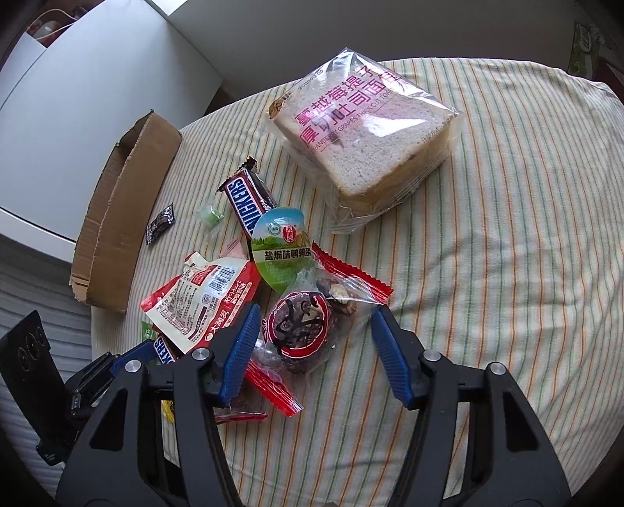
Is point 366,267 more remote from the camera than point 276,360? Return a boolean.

True

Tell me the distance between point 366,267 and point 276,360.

Roughly 6.7 cm.

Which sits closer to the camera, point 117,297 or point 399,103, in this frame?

Pretty sure it's point 399,103.

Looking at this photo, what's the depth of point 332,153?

Maybe 11.9 cm.

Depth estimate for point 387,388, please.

The depth is 10.0 cm.

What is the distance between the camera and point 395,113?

Approximately 10.6 cm.

